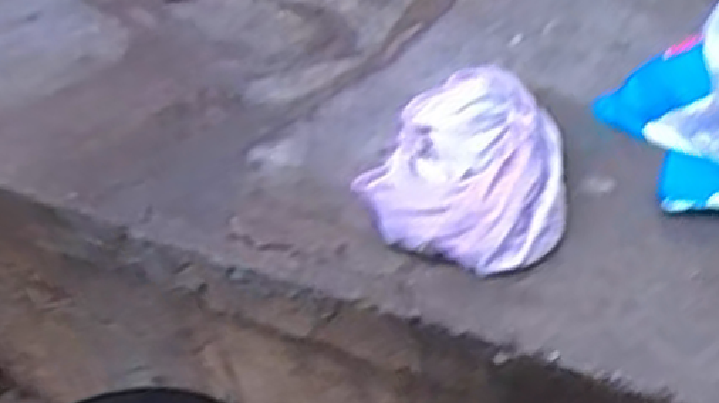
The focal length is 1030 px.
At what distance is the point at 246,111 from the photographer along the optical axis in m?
0.751

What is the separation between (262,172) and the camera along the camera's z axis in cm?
69.5

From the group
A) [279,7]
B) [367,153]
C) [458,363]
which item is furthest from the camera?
[279,7]

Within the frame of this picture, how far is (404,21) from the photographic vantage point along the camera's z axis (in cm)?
79.7

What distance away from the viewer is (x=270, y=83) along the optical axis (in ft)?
2.504

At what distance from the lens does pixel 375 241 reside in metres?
0.632

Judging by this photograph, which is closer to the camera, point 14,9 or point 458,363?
point 458,363

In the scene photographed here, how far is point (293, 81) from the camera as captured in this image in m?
0.759

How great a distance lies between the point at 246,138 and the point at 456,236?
0.205 metres

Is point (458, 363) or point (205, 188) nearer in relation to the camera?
point (458, 363)

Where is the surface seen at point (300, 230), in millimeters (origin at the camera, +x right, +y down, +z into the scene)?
(-35, 18, 649)

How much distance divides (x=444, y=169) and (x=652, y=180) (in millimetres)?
134

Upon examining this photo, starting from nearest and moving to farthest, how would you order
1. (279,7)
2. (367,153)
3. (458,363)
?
1. (458,363)
2. (367,153)
3. (279,7)

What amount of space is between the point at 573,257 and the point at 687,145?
112 millimetres

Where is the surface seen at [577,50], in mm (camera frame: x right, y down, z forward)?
(158, -110, 747)

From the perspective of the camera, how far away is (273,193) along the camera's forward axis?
67.7cm

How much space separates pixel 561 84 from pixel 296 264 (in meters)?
0.235

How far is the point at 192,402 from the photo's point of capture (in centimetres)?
43.7

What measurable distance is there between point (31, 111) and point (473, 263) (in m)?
0.358

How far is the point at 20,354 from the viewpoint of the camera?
0.980m

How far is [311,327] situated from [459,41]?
9.78 inches

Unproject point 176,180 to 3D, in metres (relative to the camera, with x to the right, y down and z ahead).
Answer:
(-0.117, -0.013, 0.713)
